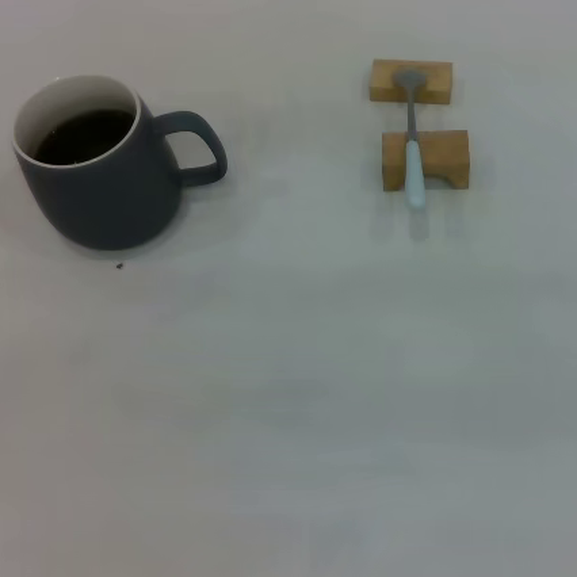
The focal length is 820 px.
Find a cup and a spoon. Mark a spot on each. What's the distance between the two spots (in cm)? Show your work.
Cup: pixel (99, 191), depth ≈ 52.5 cm
Spoon: pixel (413, 152), depth ≈ 57.5 cm
Gap in the image plane ≈ 20.3 cm
Depth gap = 57.5 − 52.5 = 5.0 cm
Distance = √(gap in the image plane² + depth gap²) = √(20.3² + 5.0²) = 20.9 cm
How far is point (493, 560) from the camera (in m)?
0.48
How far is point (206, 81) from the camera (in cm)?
64.9
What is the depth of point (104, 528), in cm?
48.8
